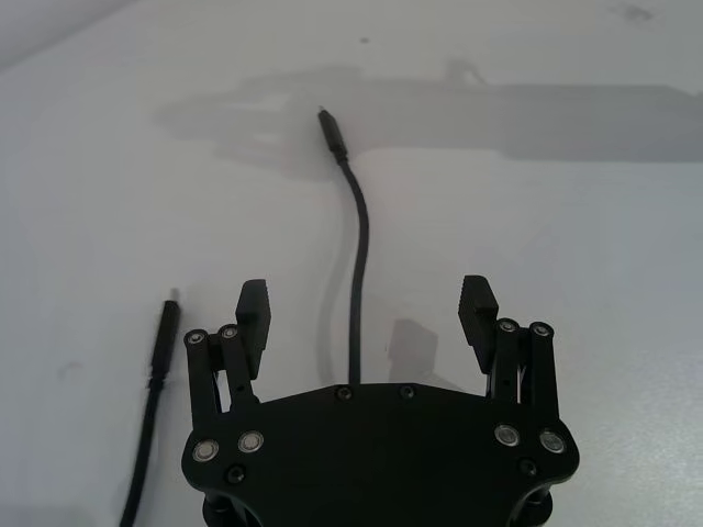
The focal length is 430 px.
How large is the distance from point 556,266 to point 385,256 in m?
0.086

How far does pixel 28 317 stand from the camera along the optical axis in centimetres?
23.9

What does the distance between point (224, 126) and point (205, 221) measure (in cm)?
7.4

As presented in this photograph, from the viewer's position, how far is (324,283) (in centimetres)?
22.6

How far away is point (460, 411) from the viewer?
0.364 feet

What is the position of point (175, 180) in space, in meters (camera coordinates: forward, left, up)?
(0.269, 0.110, 0.053)

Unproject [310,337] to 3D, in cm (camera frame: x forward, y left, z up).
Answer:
(21.3, 2.0, -3.6)

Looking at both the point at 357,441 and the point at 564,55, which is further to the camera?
the point at 564,55

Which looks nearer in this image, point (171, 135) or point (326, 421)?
point (326, 421)

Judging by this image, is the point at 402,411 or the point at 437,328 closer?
the point at 402,411

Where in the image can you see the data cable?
(363,236)

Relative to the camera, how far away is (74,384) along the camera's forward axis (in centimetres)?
21.3

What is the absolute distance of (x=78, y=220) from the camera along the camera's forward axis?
266mm

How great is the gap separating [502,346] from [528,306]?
0.070 metres

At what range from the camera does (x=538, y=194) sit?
0.771ft

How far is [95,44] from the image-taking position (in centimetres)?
34.7

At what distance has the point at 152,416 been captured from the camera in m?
0.189

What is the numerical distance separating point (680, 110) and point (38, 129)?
423 millimetres
